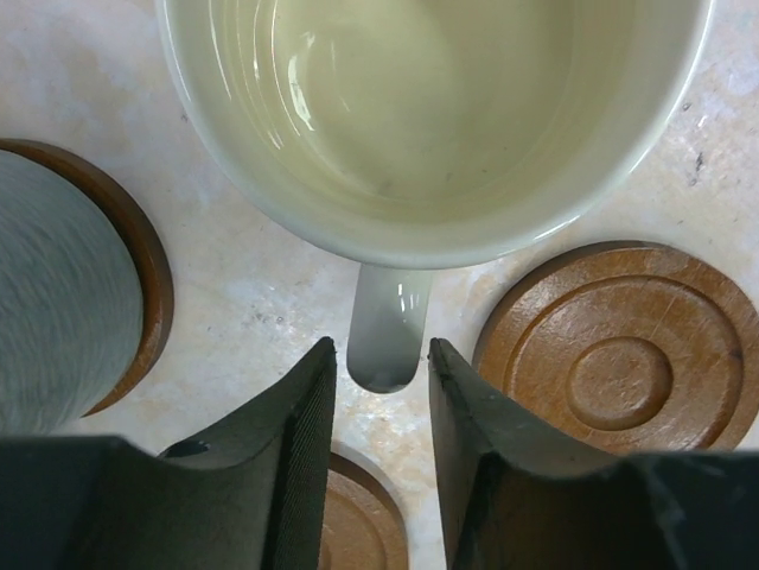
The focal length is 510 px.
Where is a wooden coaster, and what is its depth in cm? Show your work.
Position in the image: (623, 347)
Edges: (513, 286), (758, 409)
Apparent size = sqrt((758 - 513)**2 + (409 - 286)**2) = 274 px
Real size ~ 10.6 cm
Depth = focal length * real size / apparent size = 510 * 10.6 / 274 = 19.7 cm
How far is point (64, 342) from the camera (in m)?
0.14
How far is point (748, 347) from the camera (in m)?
0.19
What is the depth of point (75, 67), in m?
0.17
